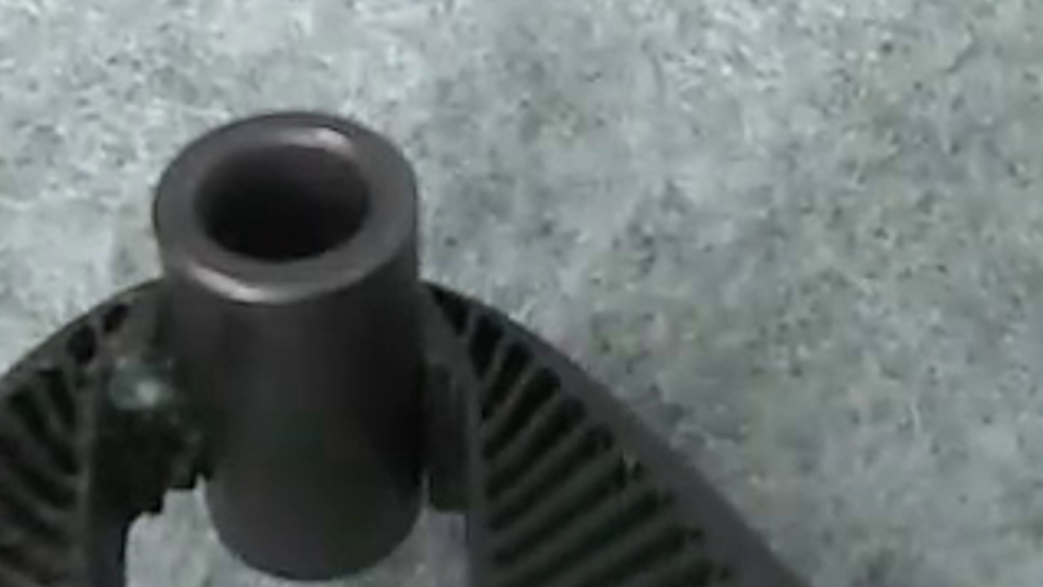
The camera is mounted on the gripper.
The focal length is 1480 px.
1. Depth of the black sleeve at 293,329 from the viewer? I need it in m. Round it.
0.10
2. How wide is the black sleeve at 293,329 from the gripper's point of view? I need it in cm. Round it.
2
